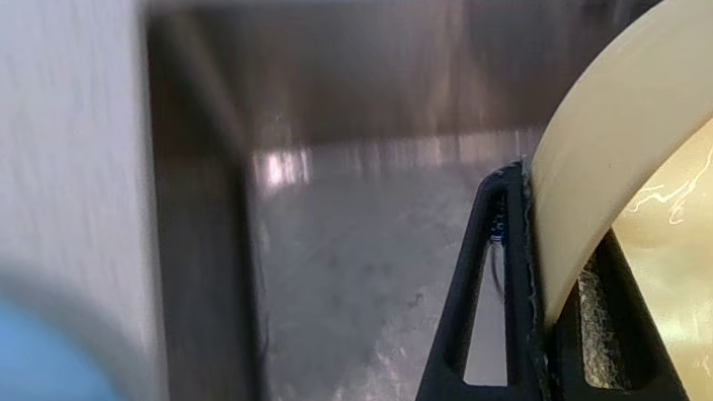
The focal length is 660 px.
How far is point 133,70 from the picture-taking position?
0.984 feet

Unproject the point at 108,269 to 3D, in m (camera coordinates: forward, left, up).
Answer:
(0.278, 0.096, -0.028)

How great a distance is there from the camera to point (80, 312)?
27.3cm

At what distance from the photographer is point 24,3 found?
307 millimetres

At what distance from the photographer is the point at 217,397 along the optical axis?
319 millimetres

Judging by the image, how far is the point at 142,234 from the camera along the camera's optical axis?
28.3 cm

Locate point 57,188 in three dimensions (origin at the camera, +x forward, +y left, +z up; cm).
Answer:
(28.7, 11.8, 0.4)

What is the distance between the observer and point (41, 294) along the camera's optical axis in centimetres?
27.4

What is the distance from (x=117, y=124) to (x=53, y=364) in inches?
3.89

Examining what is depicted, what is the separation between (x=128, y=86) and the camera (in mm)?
299

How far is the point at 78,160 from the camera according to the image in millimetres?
290

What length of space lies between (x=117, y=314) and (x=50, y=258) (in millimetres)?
35

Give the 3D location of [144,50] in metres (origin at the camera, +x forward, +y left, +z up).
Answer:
(0.302, 0.089, 0.064)

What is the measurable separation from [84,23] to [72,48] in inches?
0.48

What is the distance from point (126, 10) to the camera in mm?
308

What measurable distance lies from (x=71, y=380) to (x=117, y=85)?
0.398 ft
